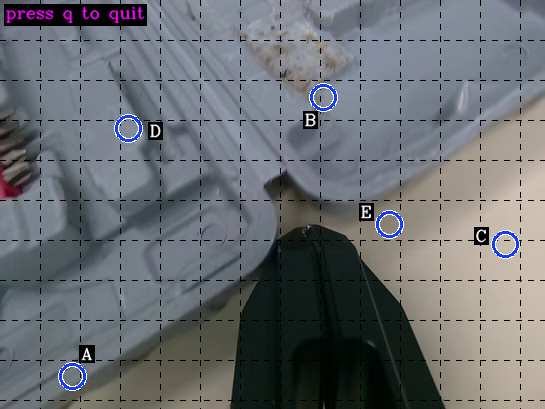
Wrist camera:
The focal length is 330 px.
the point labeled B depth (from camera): 12.8 centimetres
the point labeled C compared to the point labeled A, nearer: the point labeled A
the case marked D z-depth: 11.2 centimetres
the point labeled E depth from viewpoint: 10.4 centimetres
